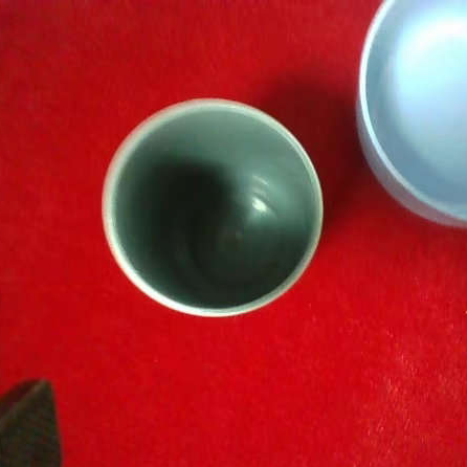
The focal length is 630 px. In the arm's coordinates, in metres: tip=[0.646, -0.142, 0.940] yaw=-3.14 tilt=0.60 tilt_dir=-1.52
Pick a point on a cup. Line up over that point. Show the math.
Cup: pixel (214, 205)
Spot straight below the gripper: (294, 394)
Gap right in the image ≈ -0.037 m
Gap up in the image ≈ 0.086 m
Image right, in the arm's axes = (cos(yaw), sin(yaw)) = (cos(-3.14), sin(-3.14)) = (-1.000, -0.002)
Image up, in the arm's axes = (-sin(yaw), cos(yaw)) = (0.002, -1.000)
Move = gap right × image right + gap up × image up = -0.037 × (-1.000, -0.002) + 0.086 × (0.002, -1.000) = (0.037, -0.086) m
New position = tip + move = (0.646, -0.142) + (0.037, -0.086) = (0.683, -0.228) m
Distance to move = √(0.037² + (-0.086)²) = 0.094 m
Lined up to begin with (within 0.02 m)? 0.094 ≥ 0.02, so no
